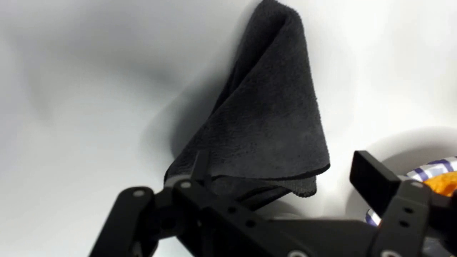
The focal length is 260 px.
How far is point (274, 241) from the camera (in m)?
0.075
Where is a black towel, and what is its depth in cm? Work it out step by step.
Pixel: (261, 133)
Edges: (222, 91), (327, 148)
Span in the image = sqrt((327 - 222)**2 + (148 - 91)**2) = 119 px
Actual span ~ 9.9 cm
Depth = focal length * actual span / span in the image = 260 * 9.9 / 119 = 21.6 cm
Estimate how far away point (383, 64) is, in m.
0.222
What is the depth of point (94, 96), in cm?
22.7
